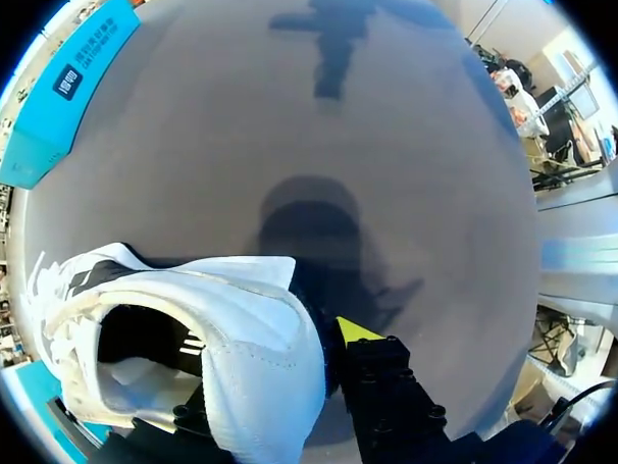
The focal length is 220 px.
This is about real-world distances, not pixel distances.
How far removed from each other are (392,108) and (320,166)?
0.09m

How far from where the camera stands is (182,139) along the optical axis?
15.0cm

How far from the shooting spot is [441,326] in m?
0.14

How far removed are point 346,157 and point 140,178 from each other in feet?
0.59

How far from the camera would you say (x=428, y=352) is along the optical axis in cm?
13.8

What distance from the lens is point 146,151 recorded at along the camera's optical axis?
0.15 m

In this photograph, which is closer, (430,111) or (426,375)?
(426,375)

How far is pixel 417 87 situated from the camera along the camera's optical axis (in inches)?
6.26

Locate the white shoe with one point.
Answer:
(242,324)

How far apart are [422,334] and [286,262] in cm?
12.2

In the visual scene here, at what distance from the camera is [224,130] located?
5.95 inches

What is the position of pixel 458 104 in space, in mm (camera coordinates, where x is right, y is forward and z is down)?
(159, 159, -138)

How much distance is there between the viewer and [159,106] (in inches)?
6.05

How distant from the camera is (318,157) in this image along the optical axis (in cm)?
15.0

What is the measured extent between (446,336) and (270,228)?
0.550 ft

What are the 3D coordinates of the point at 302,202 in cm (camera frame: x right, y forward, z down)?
(-0.5, 14.7, -2.0)
